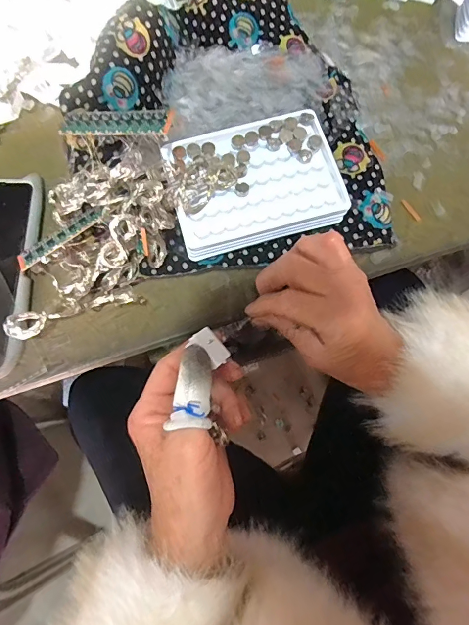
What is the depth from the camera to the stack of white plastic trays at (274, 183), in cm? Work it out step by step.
Edge pixels: (177, 211), (338, 168)
Real size parallel to the image plane ≈ 13.7 cm
Apparent size = √((338 − 177)² + (211 − 168)²) = 167 px
Focal length ≈ 400 px
Distance = focal length × real size ÷ apparent size = 400 × 13.7 ÷ 167 = 32.8 cm
